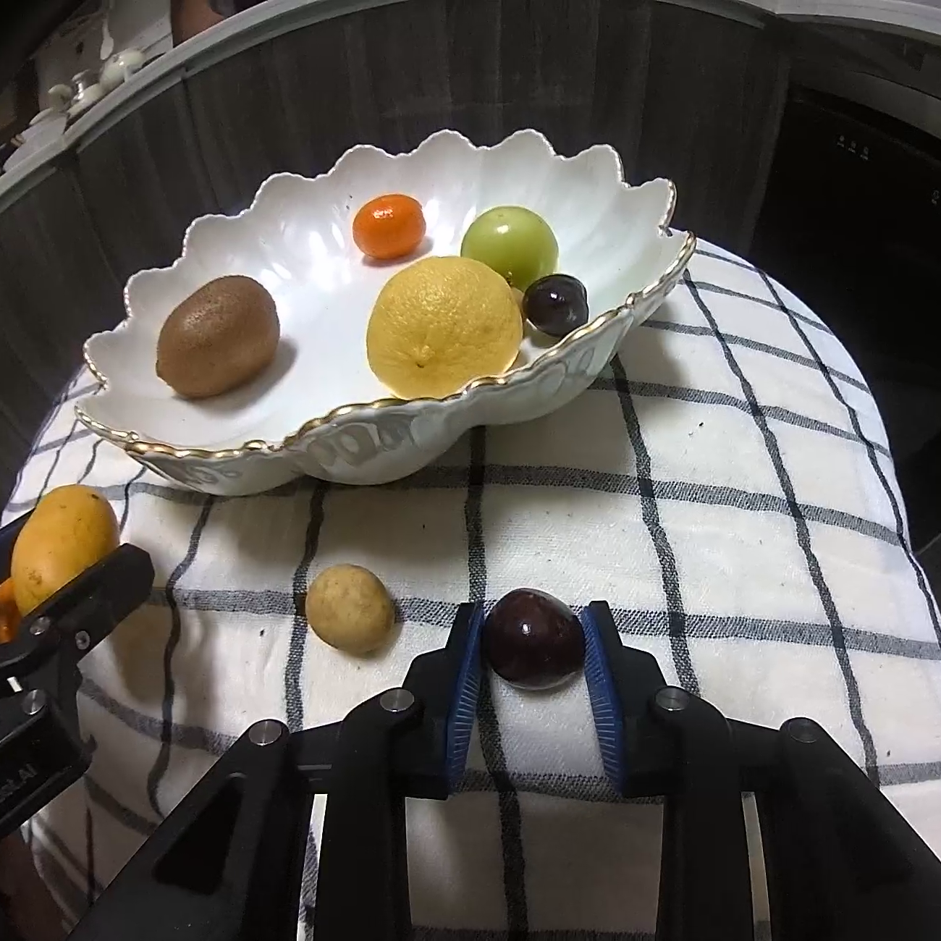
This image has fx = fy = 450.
Prompt: Planning a pinch grasp on the dark round plum at [530, 635]: how wide is it?
Response: 2.8 cm.

Prompt: Next: the yellow fruit at [446, 318] or the white checked cloth at [715, 491], which is closer to the camera?
Response: The yellow fruit.

Prompt: How far into the scene is the kiwi at [221, 338], counting from the camera?
Response: 14.7 cm.

Prompt: Range to the dark round plum at [530, 635]?
Response: 10.8 cm.

